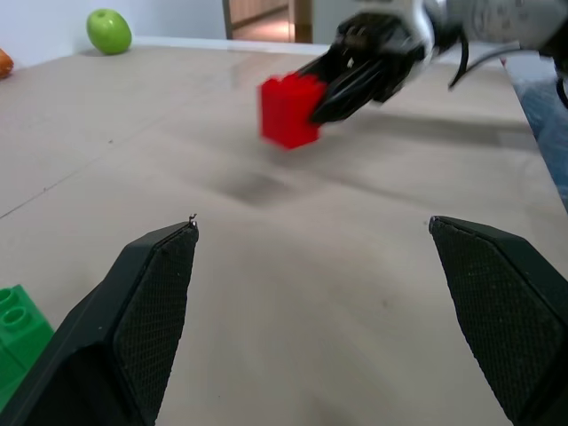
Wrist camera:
farther from viewpoint the spot at pixel (x=27, y=67) vs the spot at pixel (x=388, y=41) = spot at pixel (x=27, y=67)
farther from viewpoint the spot at pixel (x=159, y=298) vs the spot at pixel (x=311, y=291) = spot at pixel (x=311, y=291)
farther from viewpoint the spot at pixel (x=337, y=255) vs the spot at pixel (x=138, y=168) = spot at pixel (x=138, y=168)
viewer distance to the spot at pixel (x=325, y=104) (cm) = 22.7
the spot at pixel (x=138, y=168) → the spot at pixel (x=159, y=298) length (cm) = 26.9
3D distance between the spot at pixel (x=311, y=291) and the spot at pixel (x=27, y=67) (cm) = 69.5
